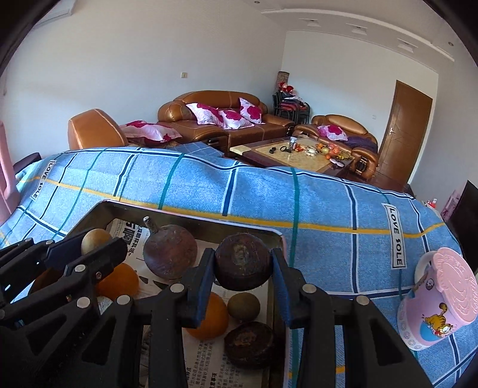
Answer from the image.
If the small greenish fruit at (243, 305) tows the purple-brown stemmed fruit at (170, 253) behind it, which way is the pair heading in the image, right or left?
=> right
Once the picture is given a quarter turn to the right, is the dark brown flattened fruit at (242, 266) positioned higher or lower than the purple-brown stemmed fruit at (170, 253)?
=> lower
